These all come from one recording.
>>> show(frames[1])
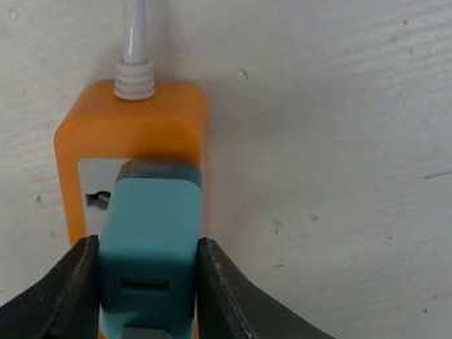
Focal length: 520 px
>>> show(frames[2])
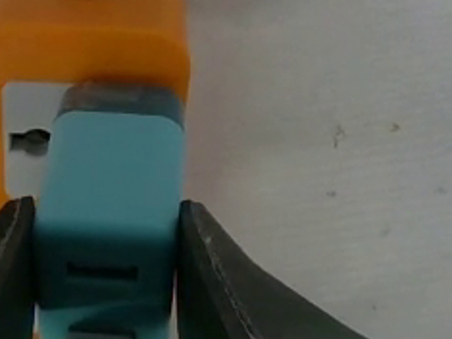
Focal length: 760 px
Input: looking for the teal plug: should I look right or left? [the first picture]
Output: left
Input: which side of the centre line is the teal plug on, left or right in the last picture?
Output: left
